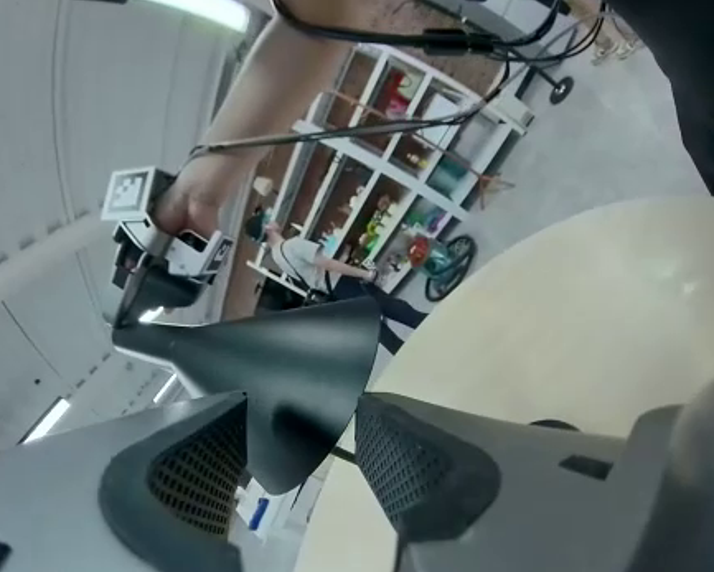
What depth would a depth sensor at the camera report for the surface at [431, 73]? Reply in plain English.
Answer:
The surface at [431, 73] is at a depth of 5.8 ft.
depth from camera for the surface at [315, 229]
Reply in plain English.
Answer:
The z-distance from the camera to the surface at [315, 229] is 11.1 ft.
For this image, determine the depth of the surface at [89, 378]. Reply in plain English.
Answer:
The estimated depth of the surface at [89, 378] from the camera is 6.0 ft.
